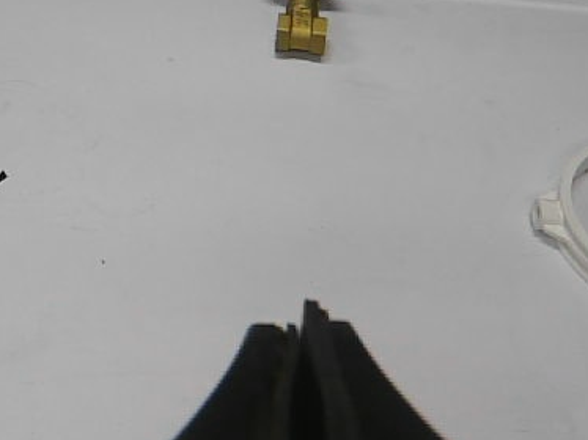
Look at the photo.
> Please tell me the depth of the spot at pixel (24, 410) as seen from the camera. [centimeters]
Roughly 35.0 centimeters
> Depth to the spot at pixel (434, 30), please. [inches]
Roughly 21.9 inches
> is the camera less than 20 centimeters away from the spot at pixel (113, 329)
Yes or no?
No
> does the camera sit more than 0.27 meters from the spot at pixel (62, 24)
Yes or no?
Yes
